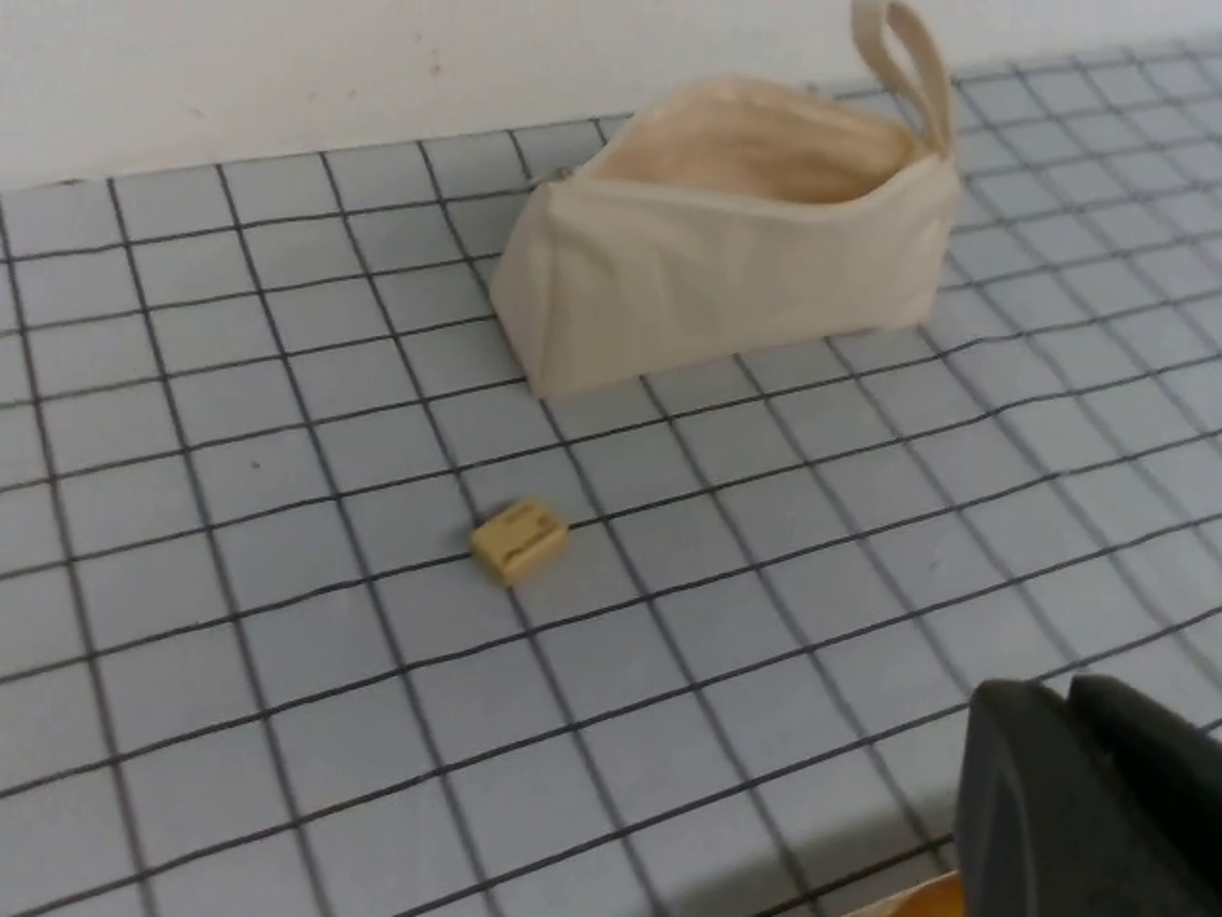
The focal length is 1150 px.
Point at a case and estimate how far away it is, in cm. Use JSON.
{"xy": [737, 239], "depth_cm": 46.4}
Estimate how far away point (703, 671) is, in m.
0.437
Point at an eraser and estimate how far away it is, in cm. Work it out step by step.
Pixel: (520, 543)
Opposite edges: (498, 510), (538, 564)
Apparent span = sqrt((538 - 498)^2 + (564 - 510)^2) = 67 px
Physical span: about 2.7 cm
Depth = focal length * physical span / apparent span = 1150 * 2.7 / 67 = 46.3 cm
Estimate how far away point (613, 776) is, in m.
0.405
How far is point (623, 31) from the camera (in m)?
0.597
